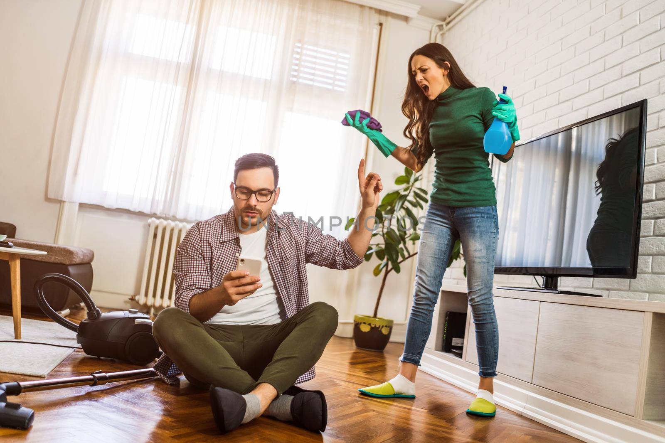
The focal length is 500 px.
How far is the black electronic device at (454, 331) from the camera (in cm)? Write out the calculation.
Edges: (459, 311), (454, 354)
Real span ≈ 23.1 cm
Span in the image = √((459 - 454)² + (354 - 311)²) = 43 px
Distance = focal length × real span / span in the image = 500 × 23.1 / 43 = 268.6 cm
